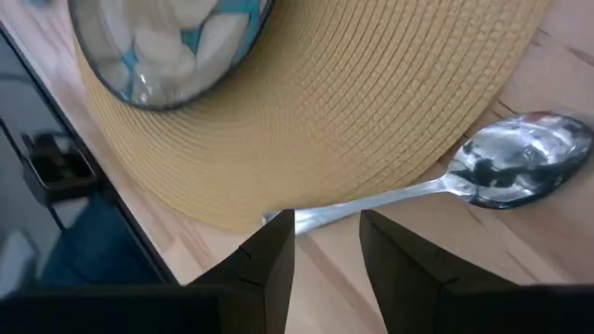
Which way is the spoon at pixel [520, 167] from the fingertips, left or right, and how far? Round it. right by 9 centimetres
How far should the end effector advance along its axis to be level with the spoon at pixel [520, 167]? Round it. 3 centimetres
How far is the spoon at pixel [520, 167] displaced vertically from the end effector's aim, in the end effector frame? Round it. up by 1 centimetre
